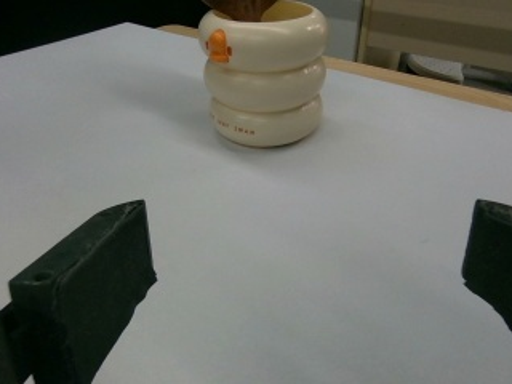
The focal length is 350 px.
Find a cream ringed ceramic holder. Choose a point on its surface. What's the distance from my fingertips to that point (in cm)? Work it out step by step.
Where the fingertips would meet: at (303, 212), depth ≈ 11.2 cm
Cream ringed ceramic holder: at (263, 71), depth ≈ 25.3 cm
Ahead = object depth − fingertip depth = 25.3 − 11.2 = 14.1 cm
Right of the fingertips ≈ -1.8 cm
Down from the fingertips ≈ -9.4 cm
Distance = √(ahead² + right² + down²) = √(14.1² + (-1.8)² + (-9.4)²) = 17.0 cm
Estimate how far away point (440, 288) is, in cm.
19.0
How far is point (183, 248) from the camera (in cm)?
21.4
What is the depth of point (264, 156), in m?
0.29
